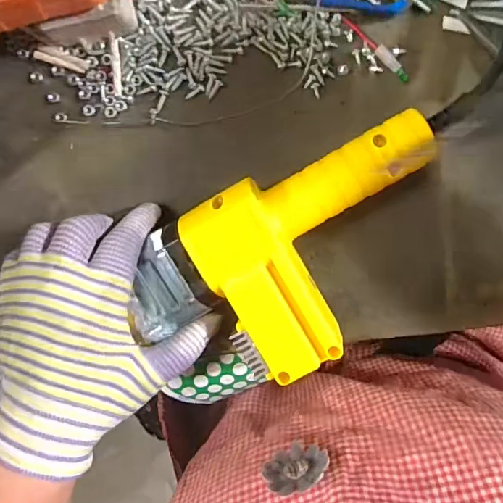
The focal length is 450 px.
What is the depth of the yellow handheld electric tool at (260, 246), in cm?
27.7
